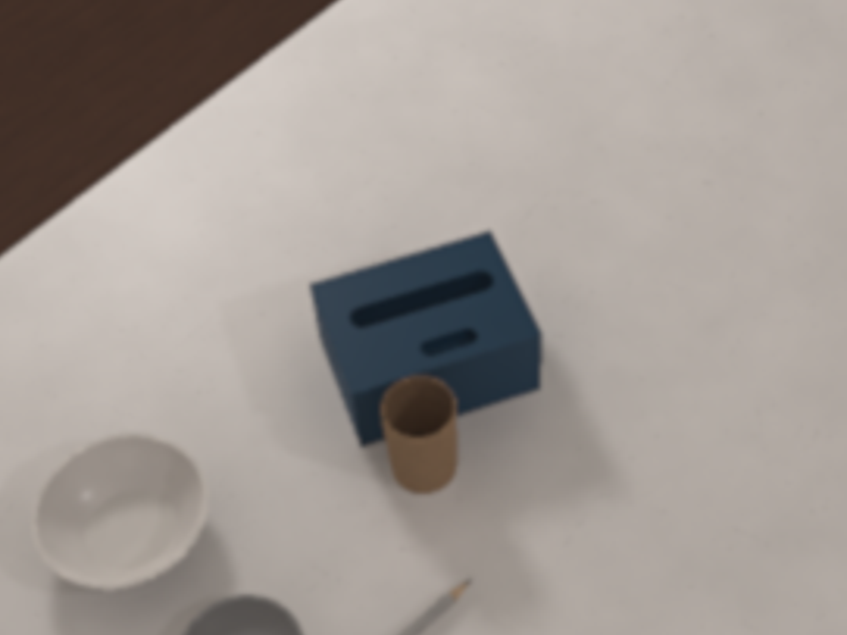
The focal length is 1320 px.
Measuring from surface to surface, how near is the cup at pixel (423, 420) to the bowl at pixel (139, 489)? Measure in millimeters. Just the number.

115

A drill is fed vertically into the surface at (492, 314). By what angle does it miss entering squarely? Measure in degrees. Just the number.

0

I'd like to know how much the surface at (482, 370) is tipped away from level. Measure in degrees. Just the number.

89

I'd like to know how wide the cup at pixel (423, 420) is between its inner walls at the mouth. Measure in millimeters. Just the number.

44

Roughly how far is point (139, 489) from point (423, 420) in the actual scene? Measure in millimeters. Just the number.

191

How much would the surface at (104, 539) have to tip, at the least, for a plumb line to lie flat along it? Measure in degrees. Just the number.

89

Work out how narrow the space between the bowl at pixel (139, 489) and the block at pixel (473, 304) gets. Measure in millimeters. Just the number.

101

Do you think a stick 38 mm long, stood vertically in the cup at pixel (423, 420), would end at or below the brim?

Yep.

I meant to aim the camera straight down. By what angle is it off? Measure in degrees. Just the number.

37

